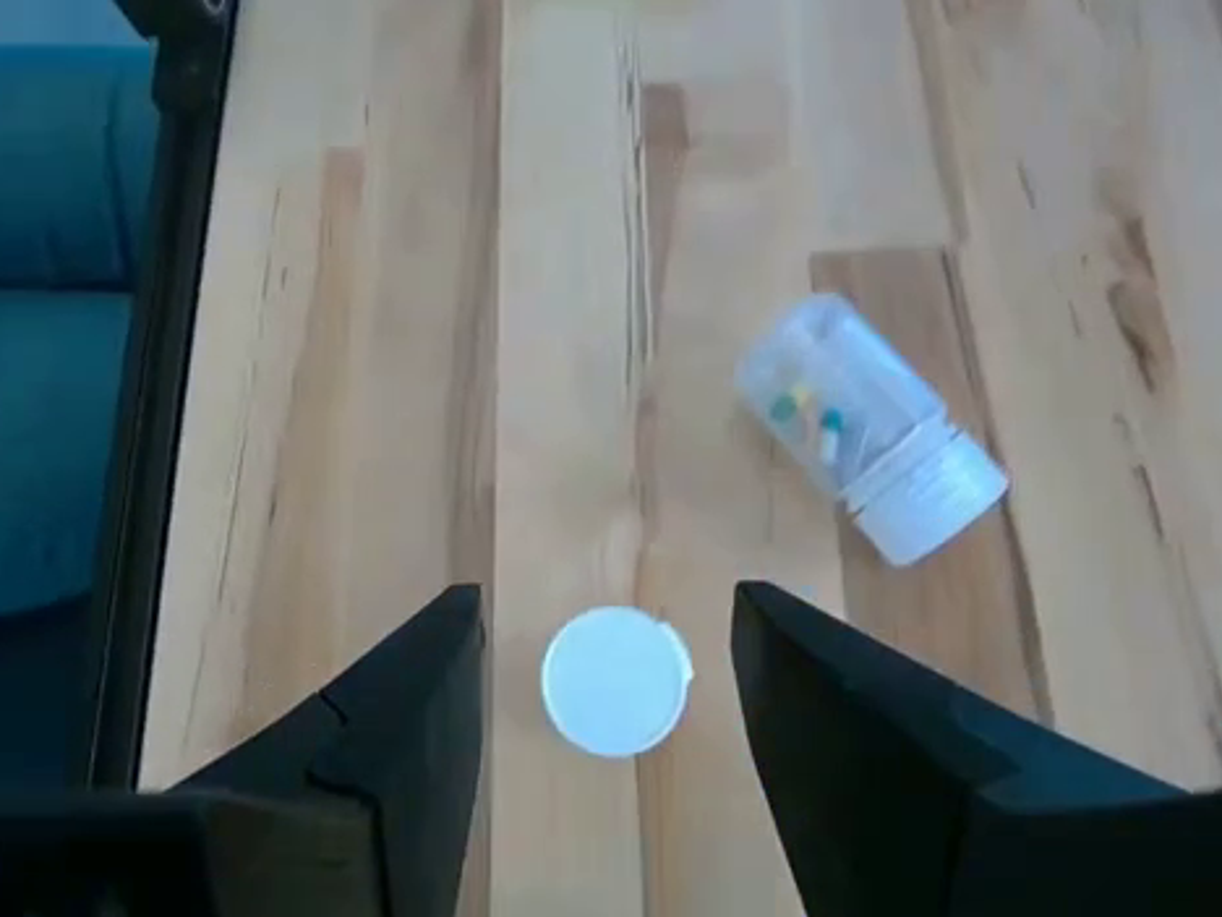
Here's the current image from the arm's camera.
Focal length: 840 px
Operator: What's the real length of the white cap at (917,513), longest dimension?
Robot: ~3.1 cm
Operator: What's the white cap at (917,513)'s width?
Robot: ~1.7 cm
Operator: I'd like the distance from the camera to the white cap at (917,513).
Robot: ~19.0 cm
